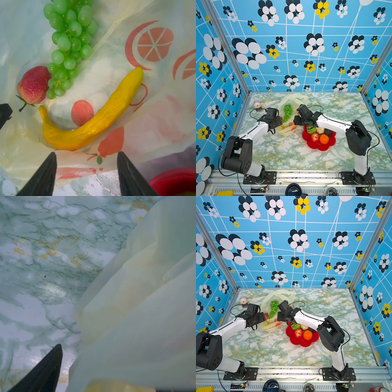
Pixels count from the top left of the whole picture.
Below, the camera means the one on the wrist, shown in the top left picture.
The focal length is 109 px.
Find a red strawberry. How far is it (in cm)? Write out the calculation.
Pixel: (34, 86)
Opposite edges: (23, 75), (46, 91)
Size in pixels = sqrt((46 - 23)^2 + (91 - 75)^2) = 28 px
Physical size: about 5.1 cm
Distance = focal length * physical size / size in pixels = 109 * 5.1 / 28 = 19.9 cm
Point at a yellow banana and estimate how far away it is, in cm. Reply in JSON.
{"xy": [98, 122], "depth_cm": 14.4}
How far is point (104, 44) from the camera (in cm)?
17.9
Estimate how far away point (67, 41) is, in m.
0.149
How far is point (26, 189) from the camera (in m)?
0.057
